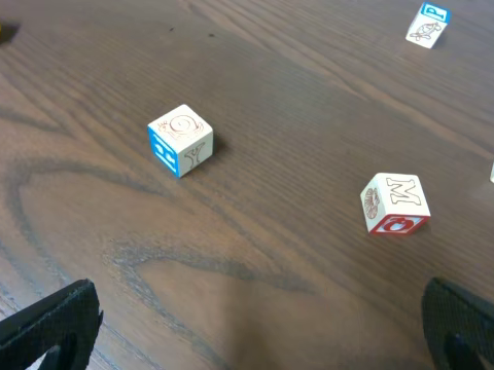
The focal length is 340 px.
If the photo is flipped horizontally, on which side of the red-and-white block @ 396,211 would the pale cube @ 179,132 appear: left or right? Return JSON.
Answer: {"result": "right"}
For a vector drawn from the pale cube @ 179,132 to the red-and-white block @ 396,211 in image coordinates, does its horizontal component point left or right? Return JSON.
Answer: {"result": "right"}
